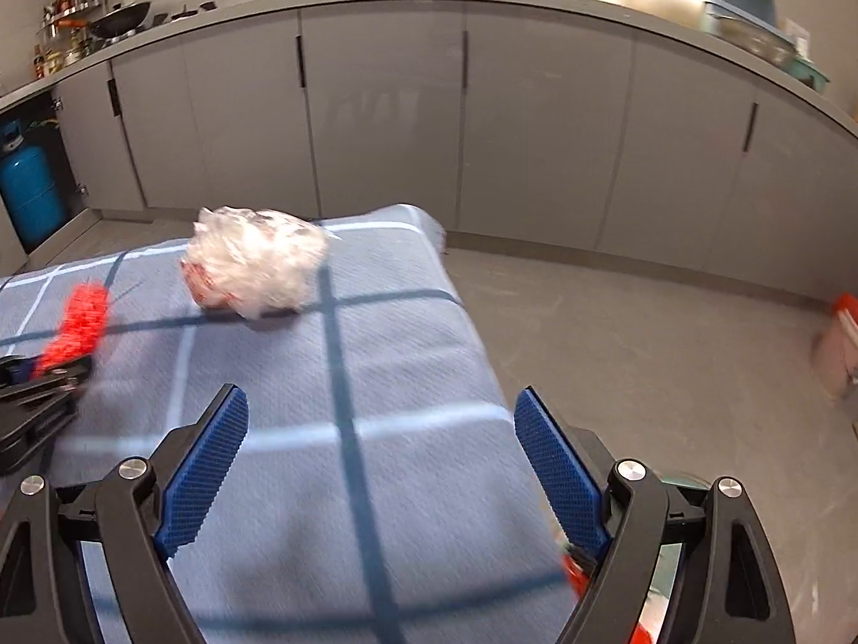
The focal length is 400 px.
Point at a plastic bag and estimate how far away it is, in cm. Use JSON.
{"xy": [252, 263], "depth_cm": 25.2}
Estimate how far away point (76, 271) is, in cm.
32.9
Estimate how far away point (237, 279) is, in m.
0.253
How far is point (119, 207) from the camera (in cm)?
146.7
